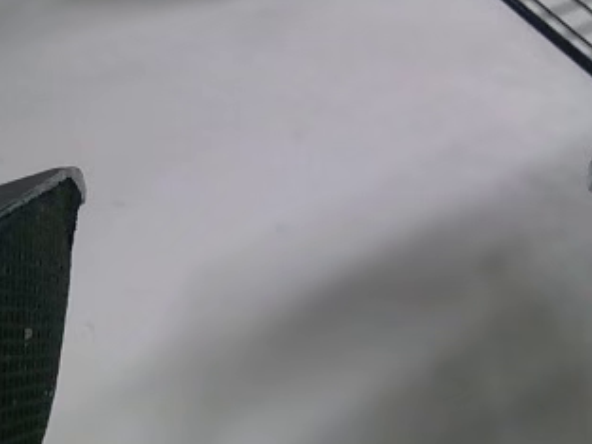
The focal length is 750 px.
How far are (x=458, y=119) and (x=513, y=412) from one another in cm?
9.2

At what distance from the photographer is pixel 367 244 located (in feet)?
0.65

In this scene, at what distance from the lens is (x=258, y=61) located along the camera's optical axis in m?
0.24

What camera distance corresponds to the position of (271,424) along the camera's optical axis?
0.557ft

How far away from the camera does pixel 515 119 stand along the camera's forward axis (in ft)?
0.73

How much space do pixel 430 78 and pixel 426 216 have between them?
0.05 m

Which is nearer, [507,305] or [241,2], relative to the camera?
[507,305]

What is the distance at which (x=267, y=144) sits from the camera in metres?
0.22

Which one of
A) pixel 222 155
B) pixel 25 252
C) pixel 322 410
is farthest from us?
pixel 222 155

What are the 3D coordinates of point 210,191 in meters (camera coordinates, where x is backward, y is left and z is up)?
(-0.213, 0.024, 0.009)

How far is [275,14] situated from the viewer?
256 millimetres

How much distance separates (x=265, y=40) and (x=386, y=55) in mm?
41

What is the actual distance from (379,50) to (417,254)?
0.08 metres

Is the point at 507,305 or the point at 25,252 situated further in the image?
the point at 507,305

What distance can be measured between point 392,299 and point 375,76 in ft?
0.27

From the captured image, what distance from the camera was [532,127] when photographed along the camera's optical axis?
219 millimetres

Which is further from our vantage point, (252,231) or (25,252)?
(252,231)

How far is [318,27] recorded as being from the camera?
25.1 centimetres

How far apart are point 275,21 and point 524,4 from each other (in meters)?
0.09

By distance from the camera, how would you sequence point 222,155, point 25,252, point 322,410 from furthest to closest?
point 222,155 → point 322,410 → point 25,252

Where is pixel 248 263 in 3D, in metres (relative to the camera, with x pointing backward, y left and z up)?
(-0.197, 0.012, -0.011)

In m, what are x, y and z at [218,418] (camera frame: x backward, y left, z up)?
(-0.171, 0.018, -0.044)

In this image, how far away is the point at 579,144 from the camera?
0.21m
